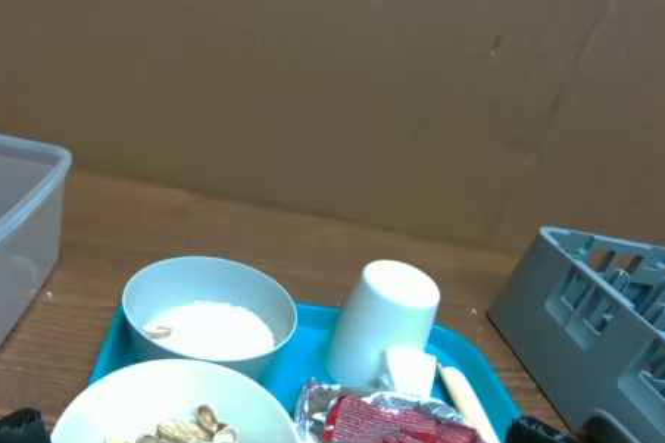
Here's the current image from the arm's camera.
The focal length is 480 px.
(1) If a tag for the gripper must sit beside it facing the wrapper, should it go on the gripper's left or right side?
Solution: right
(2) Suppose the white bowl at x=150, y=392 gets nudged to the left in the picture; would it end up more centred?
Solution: no
